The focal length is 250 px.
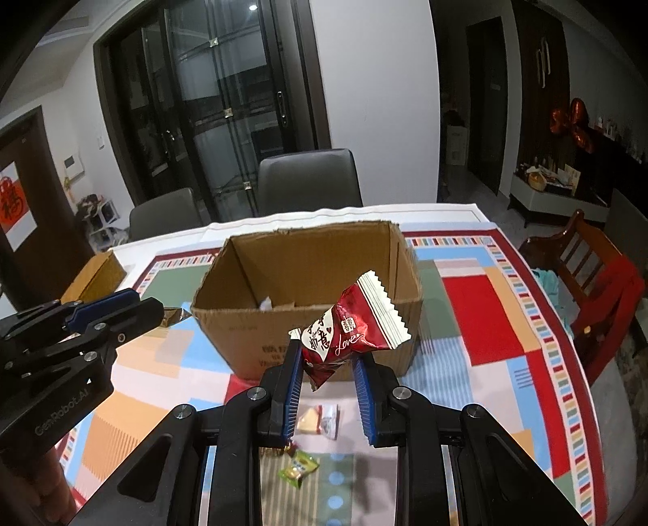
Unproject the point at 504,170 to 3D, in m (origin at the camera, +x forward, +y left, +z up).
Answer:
(1.943, -1.833, 1.128)

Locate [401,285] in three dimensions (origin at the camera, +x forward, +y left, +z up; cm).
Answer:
(29.6, -9.0, -0.8)

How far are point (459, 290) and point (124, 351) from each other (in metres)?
0.669

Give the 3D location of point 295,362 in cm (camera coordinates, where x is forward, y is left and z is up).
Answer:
(9.4, 1.3, -3.3)

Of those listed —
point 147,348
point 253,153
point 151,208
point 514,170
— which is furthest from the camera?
point 514,170

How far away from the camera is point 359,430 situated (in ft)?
0.849

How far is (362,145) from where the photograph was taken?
1172mm

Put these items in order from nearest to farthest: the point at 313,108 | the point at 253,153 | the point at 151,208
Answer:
1. the point at 151,208
2. the point at 313,108
3. the point at 253,153

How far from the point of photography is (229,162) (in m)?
1.385

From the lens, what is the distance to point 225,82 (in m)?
1.014

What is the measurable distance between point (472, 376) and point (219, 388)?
0.357m

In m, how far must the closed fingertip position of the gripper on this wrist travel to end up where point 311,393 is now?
0.209

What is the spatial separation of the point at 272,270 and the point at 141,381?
1.046 feet

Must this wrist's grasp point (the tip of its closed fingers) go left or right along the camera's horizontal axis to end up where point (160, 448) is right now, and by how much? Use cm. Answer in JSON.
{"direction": "left", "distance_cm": 4.8}

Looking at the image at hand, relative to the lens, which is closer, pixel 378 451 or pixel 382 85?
pixel 378 451

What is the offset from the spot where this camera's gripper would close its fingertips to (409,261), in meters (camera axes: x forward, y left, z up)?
(0.121, -0.084, 0.055)

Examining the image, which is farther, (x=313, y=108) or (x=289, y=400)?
(x=313, y=108)

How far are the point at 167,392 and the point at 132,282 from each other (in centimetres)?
43.4

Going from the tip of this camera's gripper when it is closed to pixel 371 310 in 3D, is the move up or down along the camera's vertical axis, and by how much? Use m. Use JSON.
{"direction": "up", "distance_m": 0.025}

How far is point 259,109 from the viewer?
114.6 centimetres

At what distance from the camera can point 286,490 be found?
0.207 metres

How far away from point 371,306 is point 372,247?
0.839 ft

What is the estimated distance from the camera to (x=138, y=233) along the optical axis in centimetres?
78.9

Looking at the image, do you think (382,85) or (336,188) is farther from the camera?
(382,85)

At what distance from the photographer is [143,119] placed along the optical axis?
1275 mm

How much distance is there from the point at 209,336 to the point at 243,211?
5.133ft

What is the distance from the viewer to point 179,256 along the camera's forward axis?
617mm
